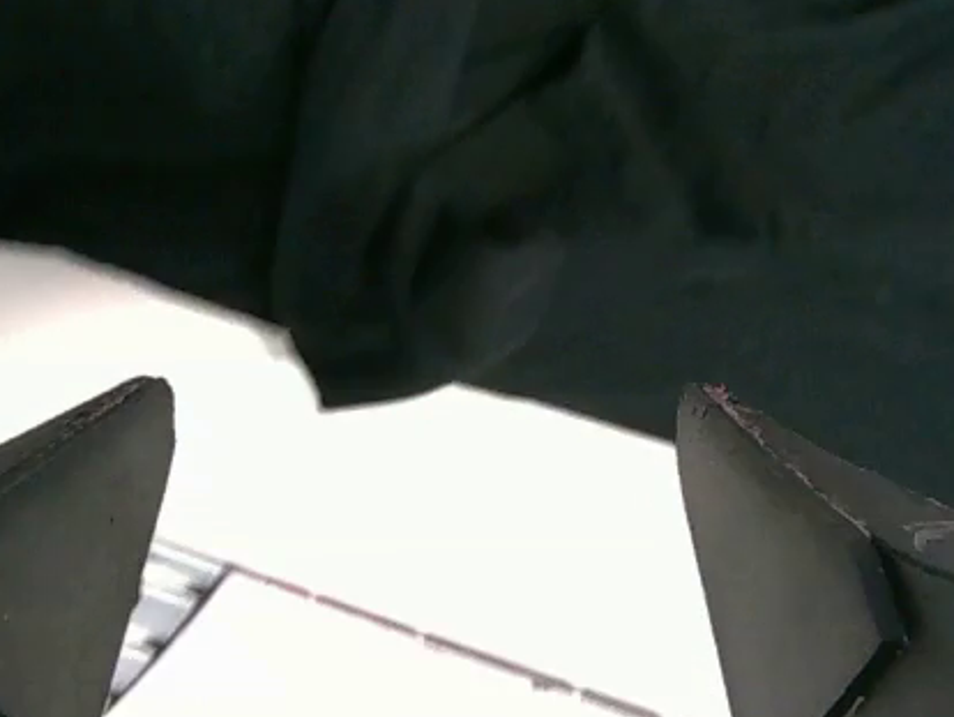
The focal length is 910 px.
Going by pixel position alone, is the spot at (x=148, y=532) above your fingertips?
No.
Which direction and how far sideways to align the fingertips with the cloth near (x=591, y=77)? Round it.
Right: 5 cm.
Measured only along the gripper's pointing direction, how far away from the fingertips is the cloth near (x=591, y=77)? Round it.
Roughly 14 cm.
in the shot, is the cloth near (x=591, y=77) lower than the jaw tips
No.
